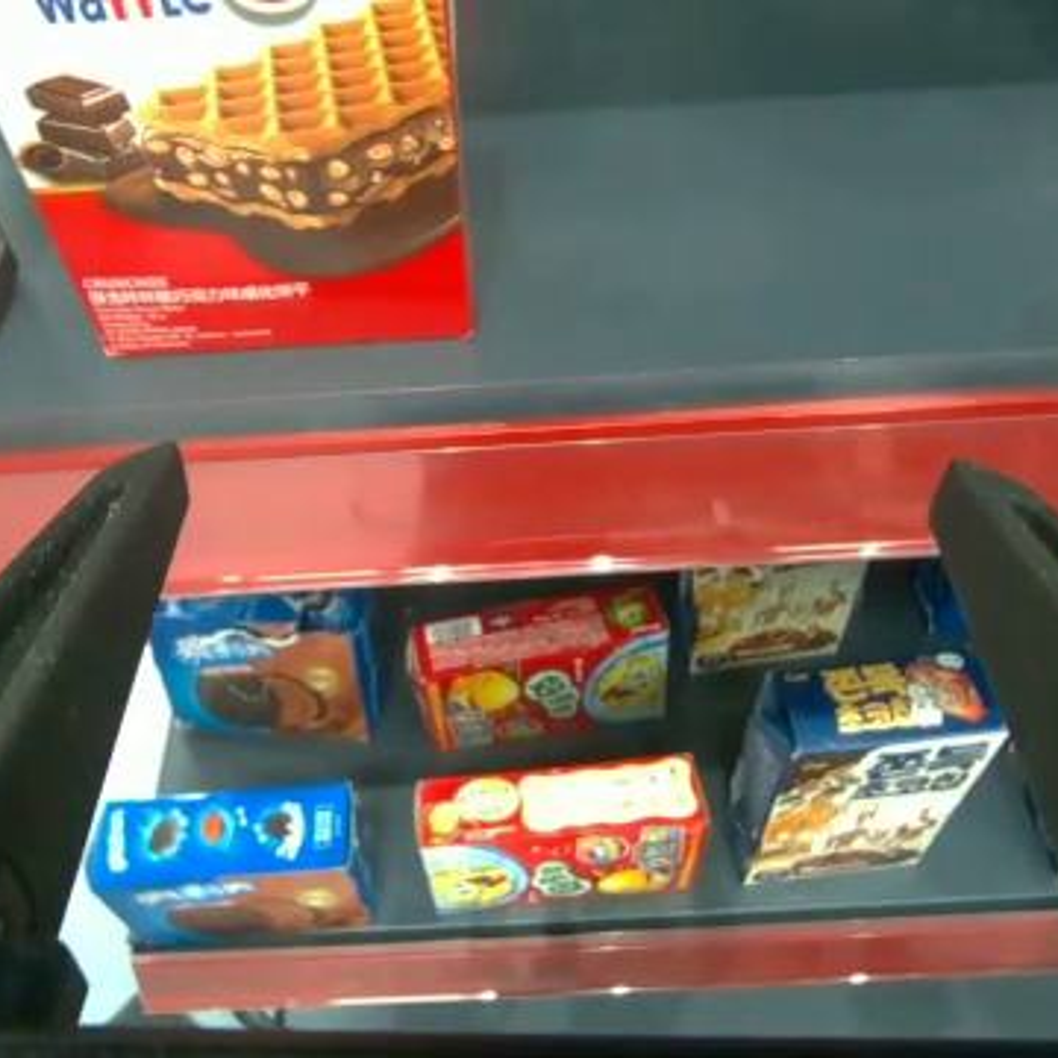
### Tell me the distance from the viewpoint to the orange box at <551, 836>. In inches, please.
Around 19.0 inches

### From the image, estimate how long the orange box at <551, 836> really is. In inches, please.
Around 5.7 inches

